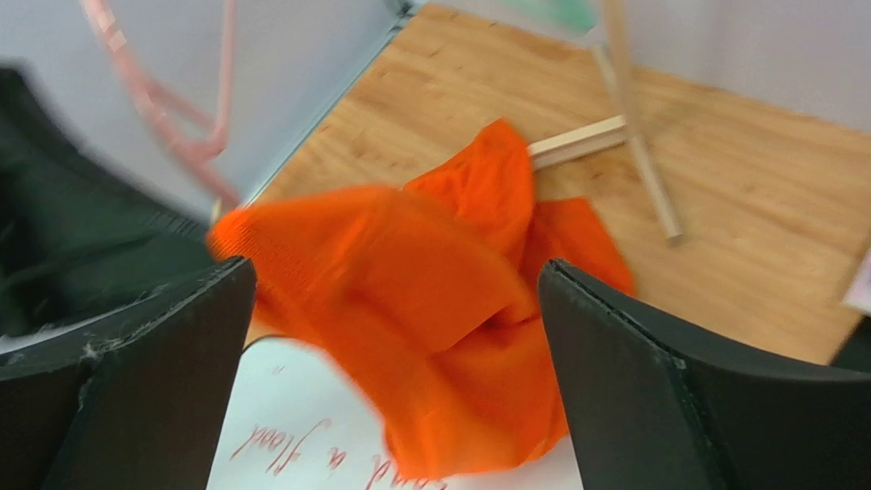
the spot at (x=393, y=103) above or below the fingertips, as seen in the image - above
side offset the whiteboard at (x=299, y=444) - left 9 centimetres
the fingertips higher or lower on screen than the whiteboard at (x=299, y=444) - higher
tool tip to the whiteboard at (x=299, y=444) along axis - 4 centimetres
